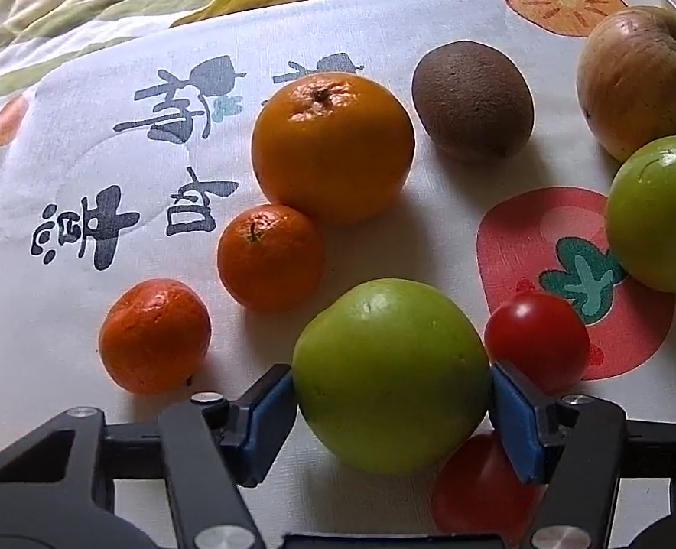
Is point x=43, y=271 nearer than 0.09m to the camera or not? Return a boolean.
False
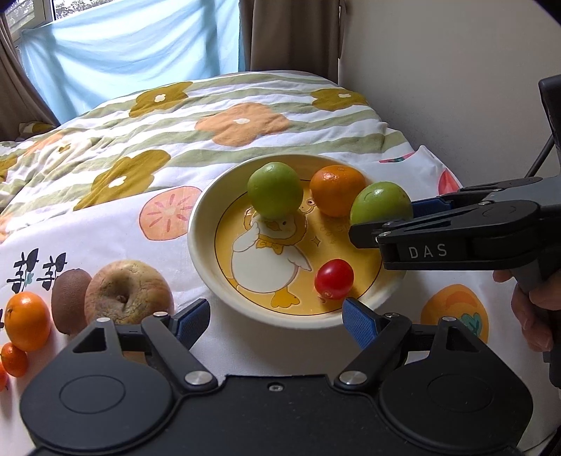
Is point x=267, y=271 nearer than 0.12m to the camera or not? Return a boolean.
False
